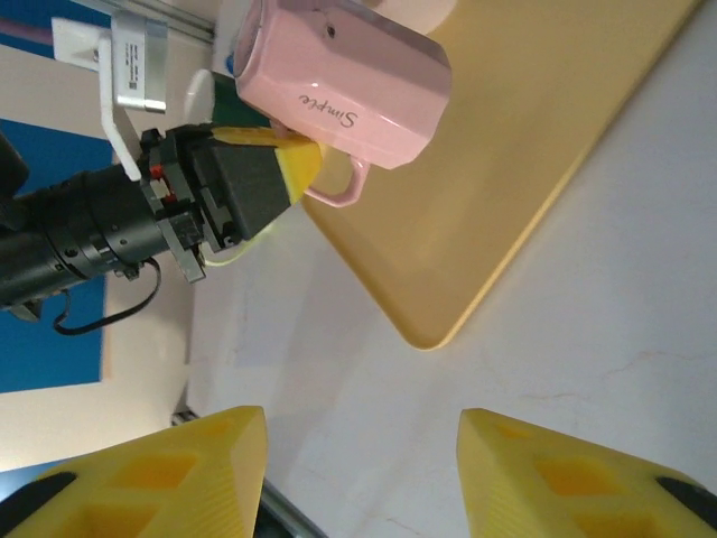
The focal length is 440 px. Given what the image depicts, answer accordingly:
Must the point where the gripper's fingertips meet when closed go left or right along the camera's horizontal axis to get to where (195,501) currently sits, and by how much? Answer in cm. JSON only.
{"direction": "left", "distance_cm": 2.2}

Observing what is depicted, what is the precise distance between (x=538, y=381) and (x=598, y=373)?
0.041 meters

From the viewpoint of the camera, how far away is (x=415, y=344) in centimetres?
36.9

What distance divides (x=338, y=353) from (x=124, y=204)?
28.2 cm

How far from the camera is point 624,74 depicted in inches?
10.37

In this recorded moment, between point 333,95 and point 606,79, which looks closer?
point 333,95

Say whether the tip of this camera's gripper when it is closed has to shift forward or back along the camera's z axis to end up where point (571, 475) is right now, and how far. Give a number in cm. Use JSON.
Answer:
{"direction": "back", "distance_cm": 2.2}

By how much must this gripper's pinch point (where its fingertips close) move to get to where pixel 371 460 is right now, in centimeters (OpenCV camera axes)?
(1.3, 15.0, 32.7)

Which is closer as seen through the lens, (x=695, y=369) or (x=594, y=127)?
(x=695, y=369)

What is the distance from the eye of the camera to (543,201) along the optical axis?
0.979ft

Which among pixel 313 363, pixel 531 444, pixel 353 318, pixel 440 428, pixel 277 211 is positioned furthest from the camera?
pixel 313 363

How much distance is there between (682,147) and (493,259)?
0.430 ft

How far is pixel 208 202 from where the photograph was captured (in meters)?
0.245

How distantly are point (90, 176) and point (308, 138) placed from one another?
4.91 inches

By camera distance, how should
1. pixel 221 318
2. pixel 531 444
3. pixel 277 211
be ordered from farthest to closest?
pixel 221 318 > pixel 277 211 > pixel 531 444

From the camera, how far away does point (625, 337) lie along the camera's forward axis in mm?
260

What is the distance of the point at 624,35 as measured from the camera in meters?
0.264

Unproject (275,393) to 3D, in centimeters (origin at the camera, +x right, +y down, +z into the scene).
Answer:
(-10.3, 15.9, 56.0)

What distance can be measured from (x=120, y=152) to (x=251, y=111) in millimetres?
302

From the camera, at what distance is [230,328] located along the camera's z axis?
2.192ft

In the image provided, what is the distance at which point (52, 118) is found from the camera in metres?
0.687

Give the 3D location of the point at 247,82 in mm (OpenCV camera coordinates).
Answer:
(-58, -99, 232)

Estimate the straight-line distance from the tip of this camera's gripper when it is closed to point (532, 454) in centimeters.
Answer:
3.6

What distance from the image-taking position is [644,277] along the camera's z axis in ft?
0.831

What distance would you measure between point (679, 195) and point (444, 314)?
177mm

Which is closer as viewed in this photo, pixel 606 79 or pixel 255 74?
pixel 255 74

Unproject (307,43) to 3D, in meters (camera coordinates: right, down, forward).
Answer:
(-0.024, -0.113, 0.219)
